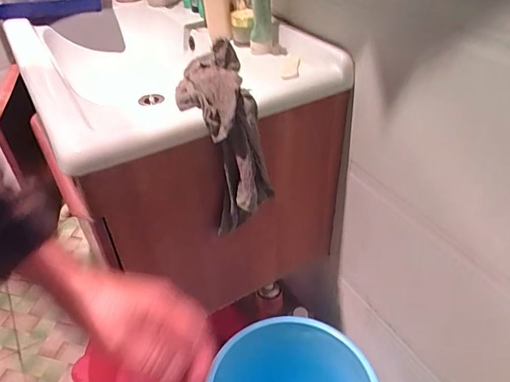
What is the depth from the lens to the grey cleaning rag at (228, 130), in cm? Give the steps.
Edge pixels: (199, 55), (249, 216)
Actual size across the view ~ 26.4 cm
Size in the image = sqrt((249 - 199)**2 + (216 - 55)**2) = 169 px
Focal length ~ 420 px
Distance = focal length * actual size / size in the image = 420 * 26.4 / 169 = 65.6 cm
